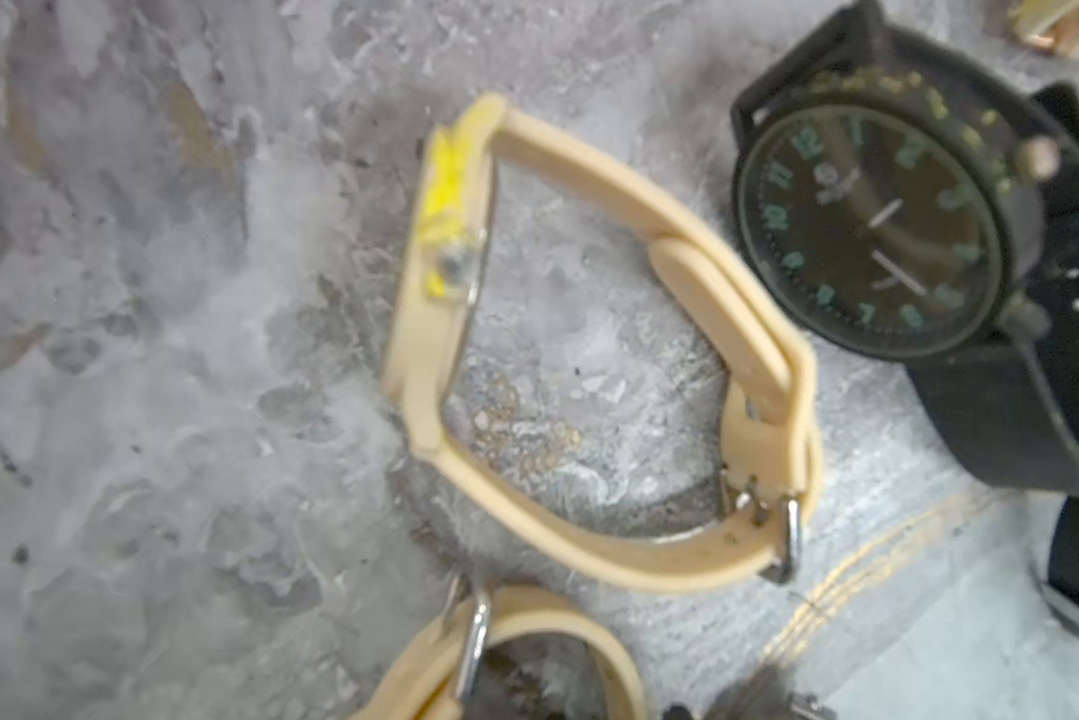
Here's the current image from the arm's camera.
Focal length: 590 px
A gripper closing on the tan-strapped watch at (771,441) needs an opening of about 1.8 inches.
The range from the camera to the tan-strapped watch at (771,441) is 3.5 inches.
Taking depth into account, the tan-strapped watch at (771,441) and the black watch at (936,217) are 1.4 inches apart.
